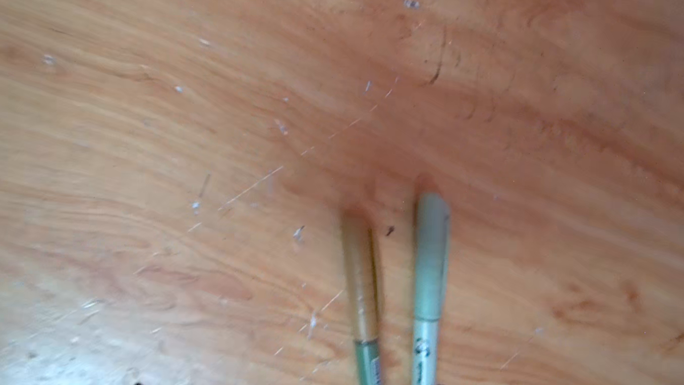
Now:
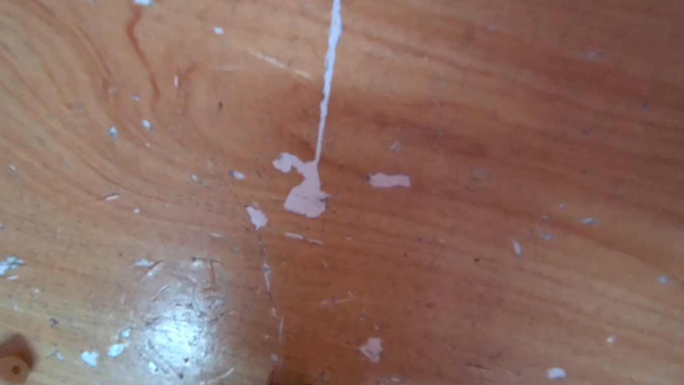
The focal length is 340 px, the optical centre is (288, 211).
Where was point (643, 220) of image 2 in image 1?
[0, 249]
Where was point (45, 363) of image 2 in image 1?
out of view
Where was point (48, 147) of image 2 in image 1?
out of view
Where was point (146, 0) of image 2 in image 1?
out of view
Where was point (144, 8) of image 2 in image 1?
out of view
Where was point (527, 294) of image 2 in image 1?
out of view
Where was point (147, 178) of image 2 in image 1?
out of view
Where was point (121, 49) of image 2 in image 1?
out of view
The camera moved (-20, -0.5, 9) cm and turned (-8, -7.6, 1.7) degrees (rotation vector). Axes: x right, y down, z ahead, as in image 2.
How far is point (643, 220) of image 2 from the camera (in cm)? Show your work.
Match in image 1: (0, 249)
Lens distortion: small
Corrected for the turn = (0, 249) rotated by (8, 7.6, -1.7) degrees = (72, 207)
Disparity in x = 72 - 643 = -571 px
Pixels from centre = 72 - 288 = -216 px
Depth = (focal length * move right - pixels from centre * move ahead) / disparity = (340 * (-20) - (-216) * 9) / (-571) = (-6800 - (-1944)) / (-571) = -4856 / (-571) = 8.5 cm
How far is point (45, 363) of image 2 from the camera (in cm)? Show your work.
Match in image 1: out of view, so can't triangulate
Estimated depth ≈ 9.8 cm
